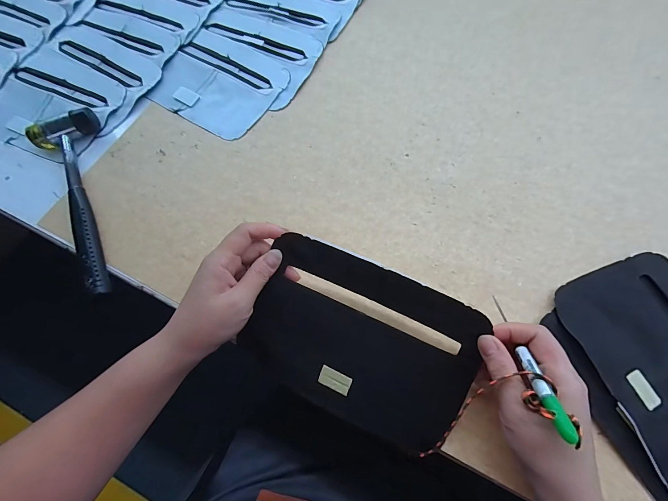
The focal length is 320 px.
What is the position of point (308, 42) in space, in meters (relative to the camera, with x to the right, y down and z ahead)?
(-0.034, -0.278, 0.422)

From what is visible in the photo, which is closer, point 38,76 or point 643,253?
point 643,253

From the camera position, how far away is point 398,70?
40.7cm

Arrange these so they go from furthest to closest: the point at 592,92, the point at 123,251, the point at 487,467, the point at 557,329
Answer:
the point at 592,92
the point at 123,251
the point at 557,329
the point at 487,467

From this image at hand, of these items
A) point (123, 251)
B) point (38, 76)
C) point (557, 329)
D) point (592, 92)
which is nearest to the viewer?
point (557, 329)

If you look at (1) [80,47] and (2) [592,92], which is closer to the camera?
(2) [592,92]

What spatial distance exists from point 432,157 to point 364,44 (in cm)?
19.6

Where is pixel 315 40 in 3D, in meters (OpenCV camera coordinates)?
(-0.025, -0.281, 0.422)

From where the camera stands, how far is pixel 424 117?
0.380 meters

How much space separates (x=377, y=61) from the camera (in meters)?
0.414

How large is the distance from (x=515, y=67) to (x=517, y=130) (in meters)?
0.096

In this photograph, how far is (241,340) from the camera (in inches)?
18.35

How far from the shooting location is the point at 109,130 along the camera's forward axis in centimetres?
39.6

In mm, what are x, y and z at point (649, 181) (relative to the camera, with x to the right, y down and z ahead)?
(331, -72, 330)

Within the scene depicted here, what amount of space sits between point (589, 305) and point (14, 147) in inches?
25.45

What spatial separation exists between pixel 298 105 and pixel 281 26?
142 millimetres

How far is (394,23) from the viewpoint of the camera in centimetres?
43.0

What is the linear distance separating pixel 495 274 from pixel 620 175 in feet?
0.600

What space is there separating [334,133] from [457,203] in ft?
0.534

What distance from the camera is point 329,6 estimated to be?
17.56 inches

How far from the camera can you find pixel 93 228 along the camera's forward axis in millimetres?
330

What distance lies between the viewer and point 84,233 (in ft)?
1.036

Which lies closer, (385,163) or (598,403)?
(598,403)
